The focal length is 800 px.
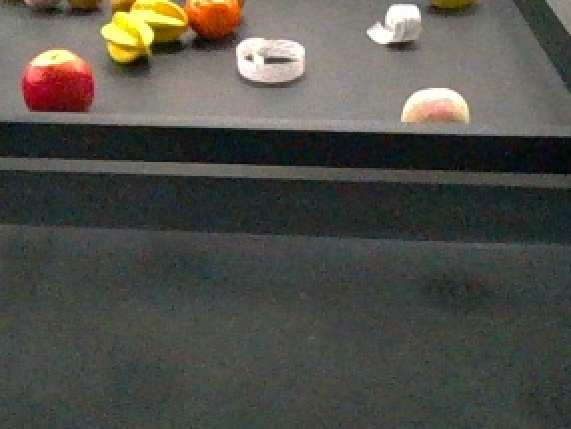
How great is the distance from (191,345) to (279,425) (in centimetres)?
11.3

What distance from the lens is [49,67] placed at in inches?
39.88

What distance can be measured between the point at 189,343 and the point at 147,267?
0.111 m

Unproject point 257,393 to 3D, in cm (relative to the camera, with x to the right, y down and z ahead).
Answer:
(-2.4, 14.6, 66.8)

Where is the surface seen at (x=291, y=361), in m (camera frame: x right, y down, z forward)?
(0.004, 0.125, 0.697)

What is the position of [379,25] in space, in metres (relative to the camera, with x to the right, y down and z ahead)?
(0.155, -0.315, 1.319)

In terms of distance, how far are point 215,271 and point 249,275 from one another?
34mm

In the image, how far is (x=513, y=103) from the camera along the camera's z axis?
109.1cm

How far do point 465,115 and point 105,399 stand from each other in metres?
0.567

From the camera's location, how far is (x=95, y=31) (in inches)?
50.52

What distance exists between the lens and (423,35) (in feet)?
4.207

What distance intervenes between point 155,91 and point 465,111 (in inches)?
16.87

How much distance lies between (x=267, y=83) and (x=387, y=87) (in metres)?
0.171

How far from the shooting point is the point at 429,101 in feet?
3.233

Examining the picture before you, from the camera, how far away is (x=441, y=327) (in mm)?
731

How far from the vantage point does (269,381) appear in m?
0.678

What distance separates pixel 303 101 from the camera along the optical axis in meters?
1.102

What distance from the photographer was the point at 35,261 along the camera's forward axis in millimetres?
787
